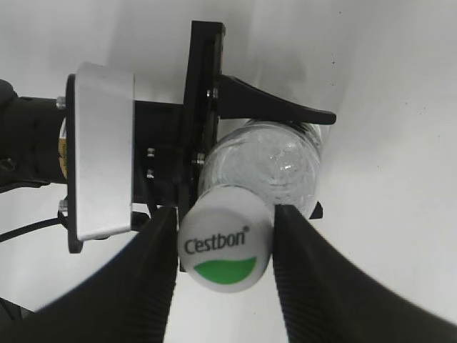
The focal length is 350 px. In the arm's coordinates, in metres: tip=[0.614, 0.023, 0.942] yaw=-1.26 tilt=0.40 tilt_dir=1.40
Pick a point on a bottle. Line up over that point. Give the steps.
Bottle: at (262, 167)
Spot straight below the gripper: (226, 231)
Offset right in the picture ≈ 0.001 m
Offset up in the picture ≈ 0.011 m
Picture right, in the arm's axes = (cos(yaw), sin(yaw)) = (cos(-1.26), sin(-1.26)) = (0.306, -0.952)
Picture up, in the arm's axes = (-sin(yaw), cos(yaw)) = (0.952, 0.306)
Move = offset right * picture right + offset up * picture up = 0.001 * (0.306, -0.952) + 0.011 * (0.952, 0.306) = (0.011, 0.002) m
Goal = tip + move = (0.614, 0.023) + (0.011, 0.002) = (0.625, 0.025) m
Length of the move = sqrt(0.011^2 + 0.002^2) = 0.011 m
Lined up already (within 0.02 m)? 0.011 < 0.02, so yes
